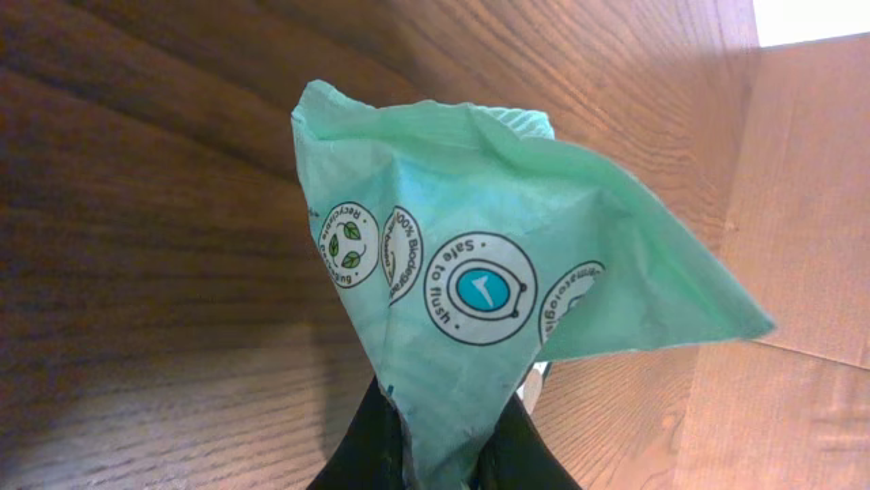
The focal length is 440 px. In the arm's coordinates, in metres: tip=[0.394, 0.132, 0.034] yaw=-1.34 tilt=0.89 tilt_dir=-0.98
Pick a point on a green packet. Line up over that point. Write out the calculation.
Green packet: at (494, 238)
Spot straight below the gripper: (318, 354)
Offset right in the picture ≈ -0.009 m (as if seen from straight overhead; perspective puts the point's pixel right of the landing spot)
Offset up in the picture ≈ 0.039 m
Picture right, in the arm's axes = (cos(yaw), sin(yaw)) = (cos(-1.34), sin(-1.34)) = (0.229, -0.973)
Picture up, in the arm's axes = (-sin(yaw), cos(yaw)) = (0.973, 0.229)
Move = offset right × picture right + offset up × picture up = -0.009 × (0.229, -0.973) + 0.039 × (0.973, 0.229) = (0.036, 0.018) m
Goal = tip + move = (0.394, 0.132) + (0.036, 0.018) = (0.430, 0.150) m
Distance to move = √(0.036² + 0.018²) = 0.040 m
Lined up already (within 0.02 m)? 0.040 ≥ 0.02, so no
